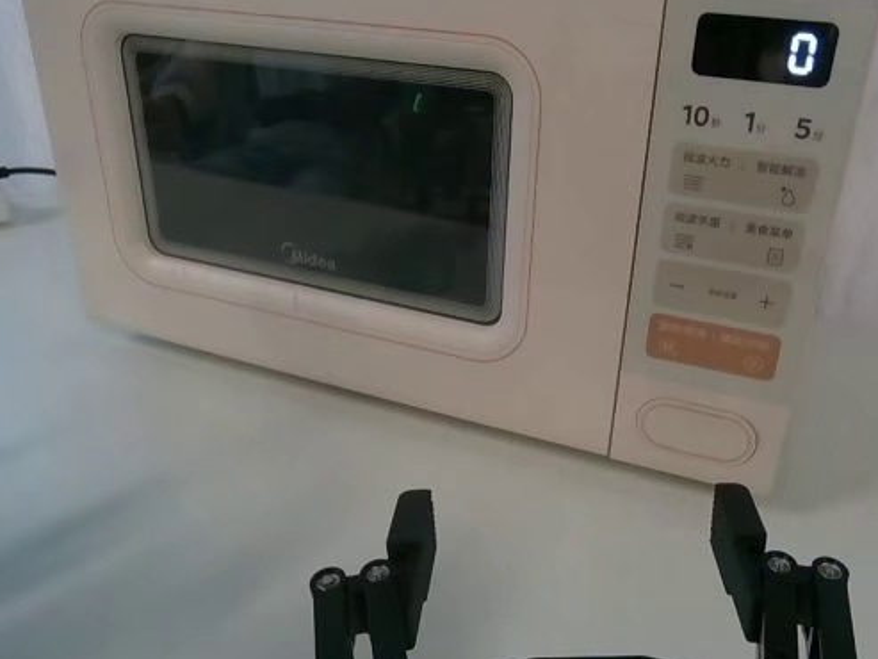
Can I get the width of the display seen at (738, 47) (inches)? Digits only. 0.9
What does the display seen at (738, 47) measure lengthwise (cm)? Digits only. 5.1
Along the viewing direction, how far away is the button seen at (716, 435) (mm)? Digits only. 333
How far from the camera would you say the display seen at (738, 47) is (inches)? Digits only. 10.7
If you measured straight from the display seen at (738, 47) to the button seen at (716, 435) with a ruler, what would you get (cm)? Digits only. 17.6
